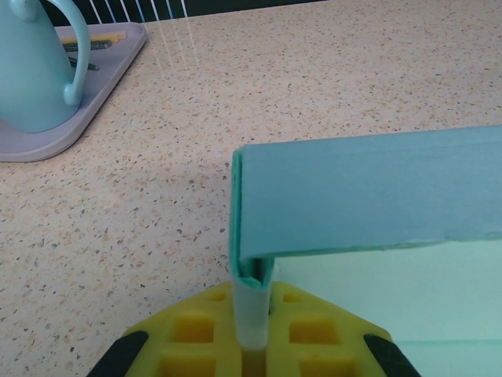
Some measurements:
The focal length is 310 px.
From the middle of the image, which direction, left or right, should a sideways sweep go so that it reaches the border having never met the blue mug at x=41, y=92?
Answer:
Right.
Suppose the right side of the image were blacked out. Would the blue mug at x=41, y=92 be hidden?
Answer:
No.
